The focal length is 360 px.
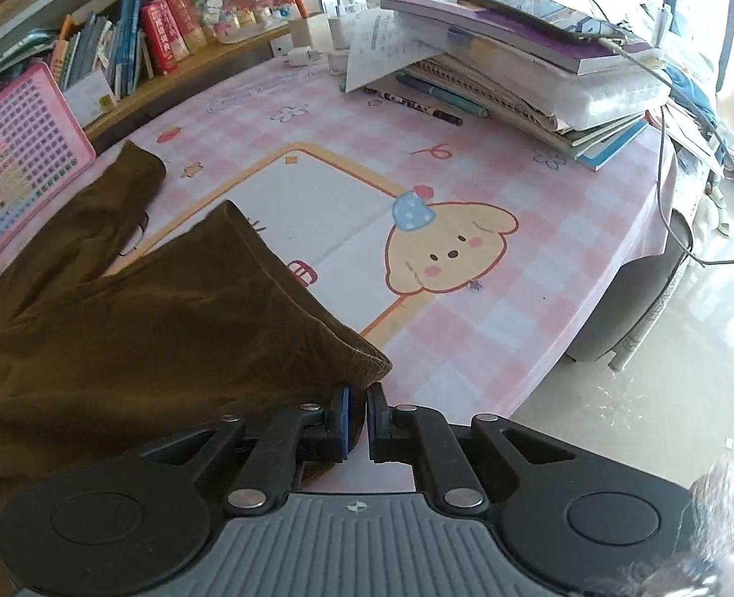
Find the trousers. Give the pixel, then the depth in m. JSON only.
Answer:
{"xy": [145, 330], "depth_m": 0.183}

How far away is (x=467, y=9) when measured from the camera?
23.3 centimetres

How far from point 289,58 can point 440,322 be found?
0.48 m

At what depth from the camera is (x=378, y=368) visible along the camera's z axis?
14.5cm

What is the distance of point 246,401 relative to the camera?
0.15 meters

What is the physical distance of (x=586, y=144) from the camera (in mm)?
258

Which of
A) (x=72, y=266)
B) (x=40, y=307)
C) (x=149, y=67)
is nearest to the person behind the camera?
(x=40, y=307)

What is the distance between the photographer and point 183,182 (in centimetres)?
31.5

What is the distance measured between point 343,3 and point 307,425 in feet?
2.20

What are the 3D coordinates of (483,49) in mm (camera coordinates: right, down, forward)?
(94, -197, 233)

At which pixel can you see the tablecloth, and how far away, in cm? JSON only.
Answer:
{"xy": [515, 310], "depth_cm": 19.5}

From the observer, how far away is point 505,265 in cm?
21.4

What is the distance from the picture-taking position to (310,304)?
173mm

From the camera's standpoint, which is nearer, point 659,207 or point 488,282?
point 488,282

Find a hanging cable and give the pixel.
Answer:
[660,170]

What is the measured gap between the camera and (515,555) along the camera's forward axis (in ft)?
0.13

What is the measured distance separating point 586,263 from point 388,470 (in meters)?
0.17

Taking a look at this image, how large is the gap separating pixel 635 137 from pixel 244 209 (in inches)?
15.56

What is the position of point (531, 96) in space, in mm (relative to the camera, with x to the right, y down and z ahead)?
(120, -146, 218)

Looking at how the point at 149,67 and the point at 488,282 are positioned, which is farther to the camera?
the point at 149,67
